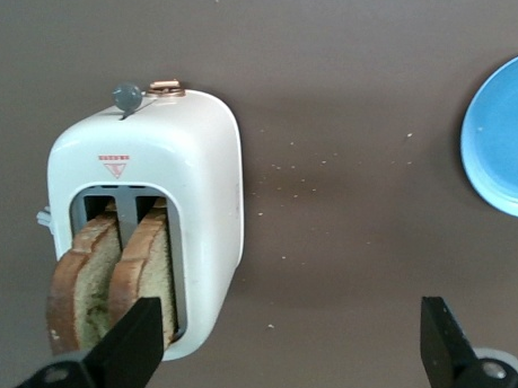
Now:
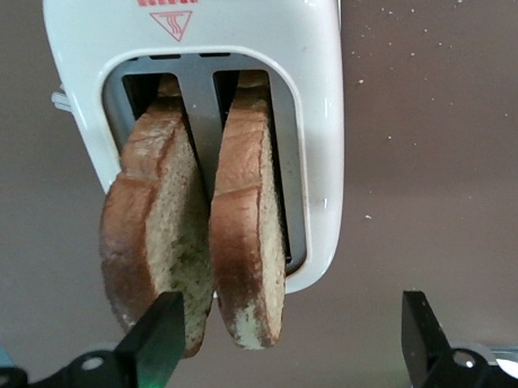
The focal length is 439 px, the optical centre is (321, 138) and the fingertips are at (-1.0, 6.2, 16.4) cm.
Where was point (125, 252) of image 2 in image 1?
[62, 288]
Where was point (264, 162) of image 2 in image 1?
[155, 249]
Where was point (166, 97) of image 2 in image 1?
[109, 211]
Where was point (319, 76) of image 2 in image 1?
[194, 200]
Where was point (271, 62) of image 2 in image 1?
[166, 192]
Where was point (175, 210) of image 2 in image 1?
[98, 275]
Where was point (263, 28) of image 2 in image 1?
[162, 174]
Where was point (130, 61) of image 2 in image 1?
[89, 188]
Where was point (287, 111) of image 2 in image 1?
[175, 221]
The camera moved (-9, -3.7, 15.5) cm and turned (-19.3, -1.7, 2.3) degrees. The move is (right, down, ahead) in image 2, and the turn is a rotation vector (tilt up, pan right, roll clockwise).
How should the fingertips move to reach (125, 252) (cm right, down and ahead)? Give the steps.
In image 1: (62, 288)
Lens distortion: small
Without the rotation = (62, 288) rotated by (19.3, 1.7, -2.3) degrees = (96, 143)
Disparity in y = 143 - 252 = -109 px
Pixels from centre = 143 - 138 = 5 px
Depth = (focal length * move down - pixels from centre * move ahead) / disparity = (439 * (-3.7) - 5 * 15.5) / (-109) = (-1624.3 - 77.5) / (-109) = -1701.8 / (-109) = 15.6 cm
Right of the camera = (x - centre x) * depth / focal length = (125 - 321) * 15.6 / 439 = -7.0 cm
Down from the camera = (y - centre y) * depth / focal length = (252 - 138) * 15.6 / 439 = 4.1 cm
Offset = (right, down, depth) - fingertips = (-7.0, 4.1, 15.6) - (-1.0, 6.2, 16.4) = (-6.0, -2.1, -0.8) cm
Between the fingers? no
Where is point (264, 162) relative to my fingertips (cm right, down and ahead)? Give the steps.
In image 1: (155, 249)
Lens distortion: small
Without the rotation = (155, 249) rotated by (19.3, 1.7, -2.3) degrees = (176, 104)
Disparity in x = 176 - 264 = -88 px
Pixels from centre = 176 - 321 = -145 px
Depth = (focal length * move right - pixels from centre * move ahead) / disparity = (439 * (-9) - (-145) * 15.5) / (-88) = (-3951 - (-2247.5)) / (-88) = -1703.5 / (-88) = 19.4 cm
Right of the camera = (x - centre x) * depth / focal length = (264 - 321) * 19.4 / 439 = -2.5 cm
Down from the camera = (y - centre y) * depth / focal length = (162 - 138) * 19.4 / 439 = 1.1 cm
Offset = (right, down, depth) - fingertips = (-2.5, 1.1, 19.4) - (-1.0, 6.2, 16.4) = (-1.5, -5.1, 3.0) cm
Between the fingers? no
